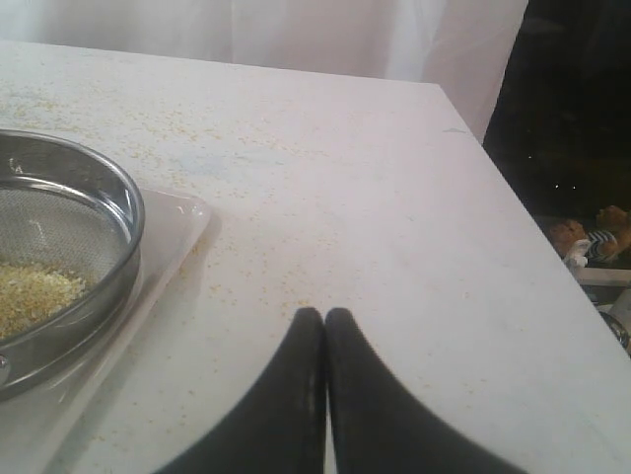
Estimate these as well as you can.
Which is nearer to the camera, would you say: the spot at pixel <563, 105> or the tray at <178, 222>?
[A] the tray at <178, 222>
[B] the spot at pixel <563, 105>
[A]
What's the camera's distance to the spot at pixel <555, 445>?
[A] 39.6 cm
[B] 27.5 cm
[B]
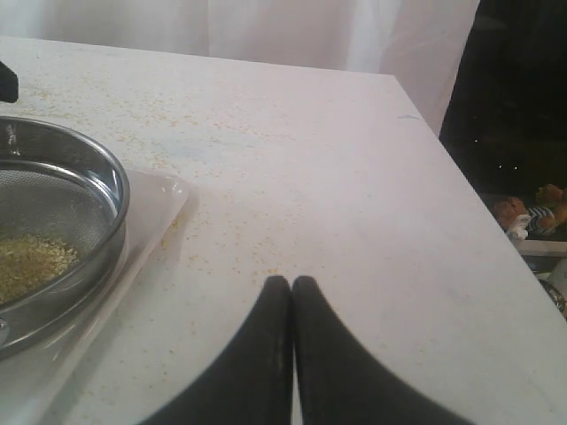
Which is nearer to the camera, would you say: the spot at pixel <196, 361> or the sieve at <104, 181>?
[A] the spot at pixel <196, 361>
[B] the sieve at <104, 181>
[A]
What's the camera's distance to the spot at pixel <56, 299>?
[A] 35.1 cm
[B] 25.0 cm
[B]
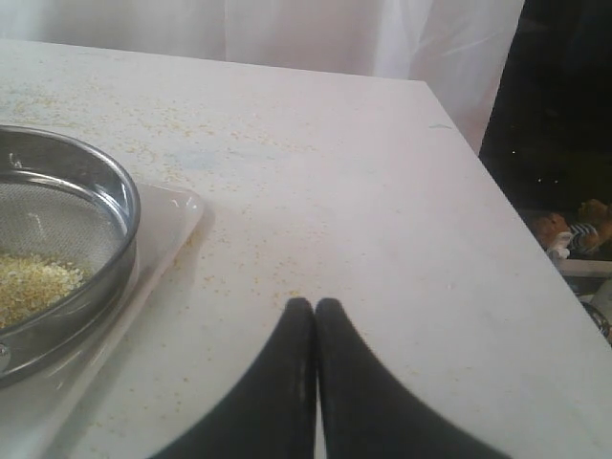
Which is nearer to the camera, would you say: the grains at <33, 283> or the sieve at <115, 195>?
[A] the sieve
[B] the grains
[B]
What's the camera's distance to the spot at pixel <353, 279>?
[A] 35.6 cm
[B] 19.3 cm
[A]
